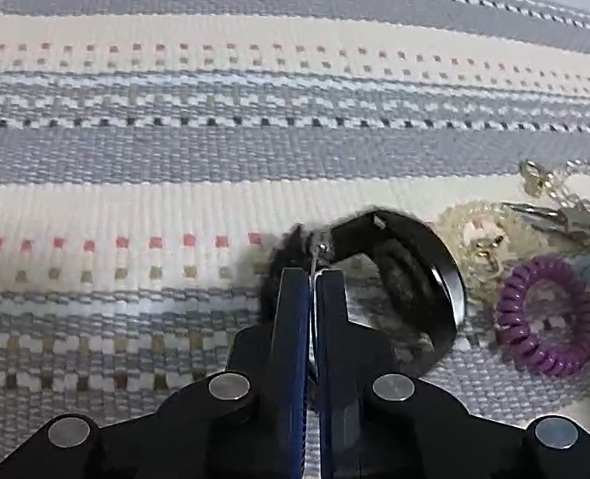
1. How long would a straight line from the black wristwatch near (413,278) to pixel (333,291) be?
Estimated: 6.2 cm.
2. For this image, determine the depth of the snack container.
The camera can't see the snack container from here.
